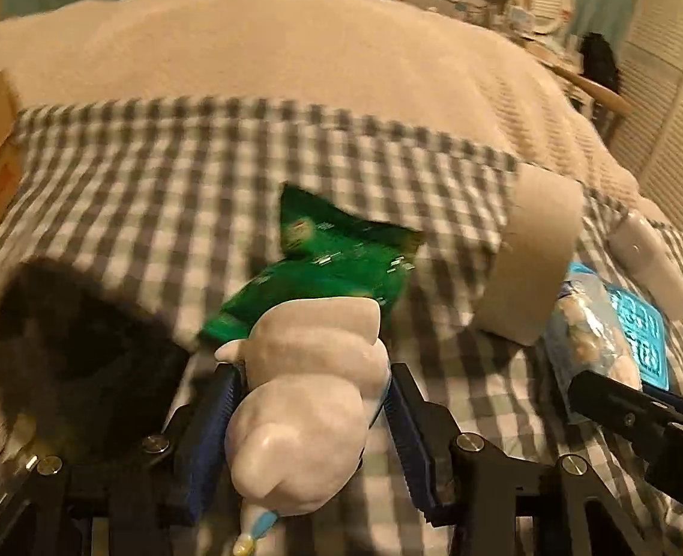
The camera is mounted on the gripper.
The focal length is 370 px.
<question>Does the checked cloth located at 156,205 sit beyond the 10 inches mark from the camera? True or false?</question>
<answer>false</answer>
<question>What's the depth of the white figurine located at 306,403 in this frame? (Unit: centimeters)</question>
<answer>I'd say 8.5 centimeters.</answer>
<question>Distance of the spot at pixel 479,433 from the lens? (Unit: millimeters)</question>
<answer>Roughly 125 millimeters from the viewpoint.</answer>
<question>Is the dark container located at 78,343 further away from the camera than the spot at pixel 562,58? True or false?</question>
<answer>false</answer>
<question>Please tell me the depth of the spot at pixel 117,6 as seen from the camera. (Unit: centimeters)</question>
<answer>I'd estimate 30.1 centimeters.</answer>
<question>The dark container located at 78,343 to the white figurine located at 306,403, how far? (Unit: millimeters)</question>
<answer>62 millimeters</answer>
